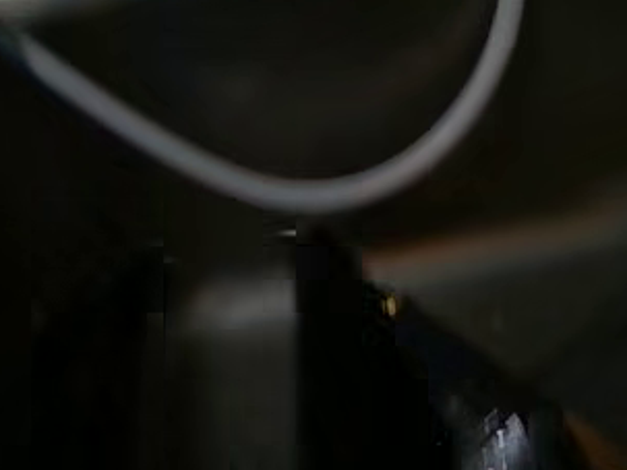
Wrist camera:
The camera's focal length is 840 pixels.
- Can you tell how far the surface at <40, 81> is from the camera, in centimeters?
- 31.5 centimeters
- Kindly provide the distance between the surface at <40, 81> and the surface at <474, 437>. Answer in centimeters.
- 22.7 centimeters
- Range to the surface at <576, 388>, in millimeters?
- 389 millimeters
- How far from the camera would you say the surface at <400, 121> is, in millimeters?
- 394 millimeters
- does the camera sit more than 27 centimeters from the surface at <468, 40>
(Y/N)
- Y
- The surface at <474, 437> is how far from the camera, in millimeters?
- 362 millimeters
